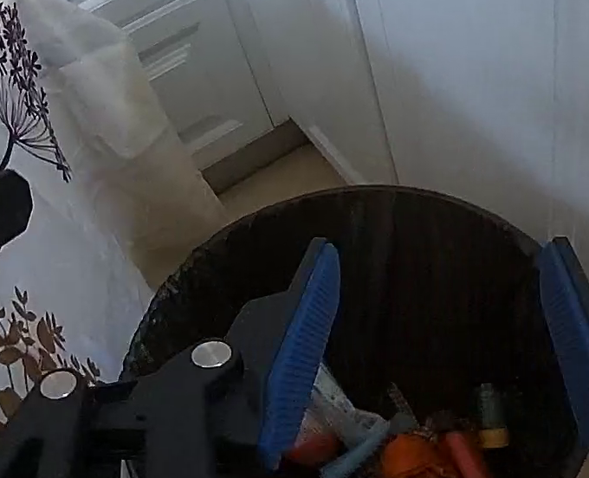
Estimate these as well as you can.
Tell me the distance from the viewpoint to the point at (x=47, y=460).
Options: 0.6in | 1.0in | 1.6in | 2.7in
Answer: 2.7in
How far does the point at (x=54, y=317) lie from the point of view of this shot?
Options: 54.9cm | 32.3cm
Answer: 32.3cm
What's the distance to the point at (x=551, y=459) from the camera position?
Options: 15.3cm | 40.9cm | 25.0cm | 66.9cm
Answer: 25.0cm
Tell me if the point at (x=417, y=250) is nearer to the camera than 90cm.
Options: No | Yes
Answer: Yes
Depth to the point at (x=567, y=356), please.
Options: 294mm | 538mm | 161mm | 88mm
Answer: 88mm
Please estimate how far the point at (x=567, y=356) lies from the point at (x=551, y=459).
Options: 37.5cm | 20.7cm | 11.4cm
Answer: 20.7cm
